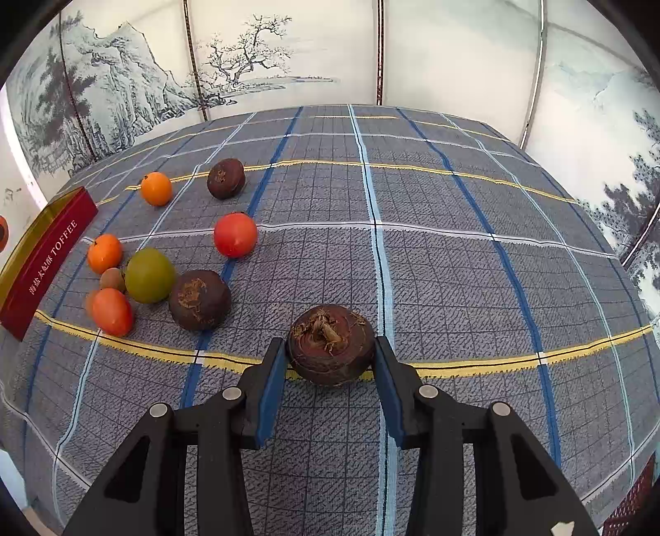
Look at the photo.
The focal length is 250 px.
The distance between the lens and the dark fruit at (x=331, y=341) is 10.7 centimetres.
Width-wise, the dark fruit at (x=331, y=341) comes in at 3.8 centimetres.
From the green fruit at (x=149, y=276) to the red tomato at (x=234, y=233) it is 6.4 centimetres.
